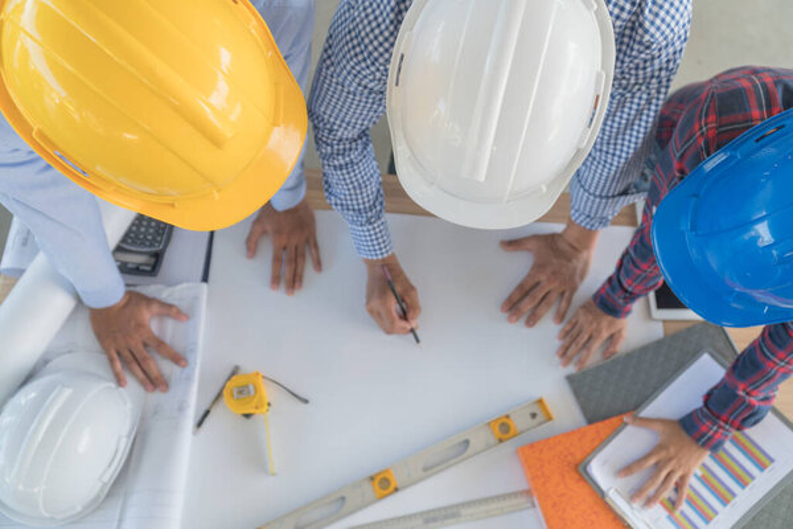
- How wide is the black calculator, for grasping purposes? Measure in cm.
- 7.6 cm
- Tell me if the tape measure at (250, 402) would slide into a 10 cm opening without touching the sides. Answer yes or no.
- yes
- What width must the gripper clear to close on the pen at (399, 302)? Measure in cm.
- 1.0 cm
